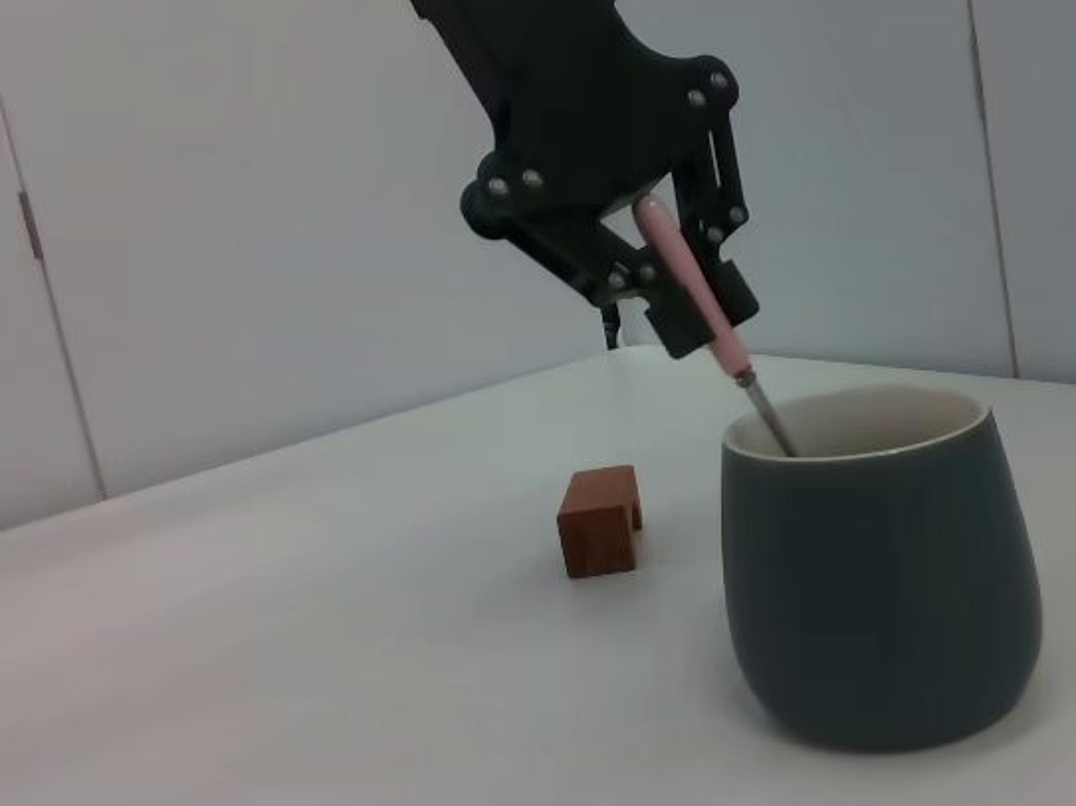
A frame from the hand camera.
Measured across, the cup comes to 0.094m.
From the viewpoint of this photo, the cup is 0.344m away.
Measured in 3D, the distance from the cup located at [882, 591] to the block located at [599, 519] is 0.217m.
